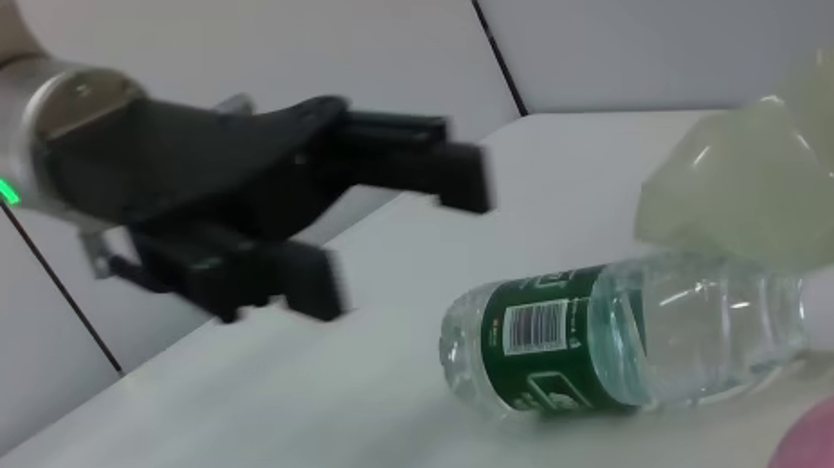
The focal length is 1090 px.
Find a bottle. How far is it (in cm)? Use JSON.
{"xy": [683, 326], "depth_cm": 41.8}
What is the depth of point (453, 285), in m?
0.680
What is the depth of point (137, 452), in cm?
69.6
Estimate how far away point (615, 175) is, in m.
0.709
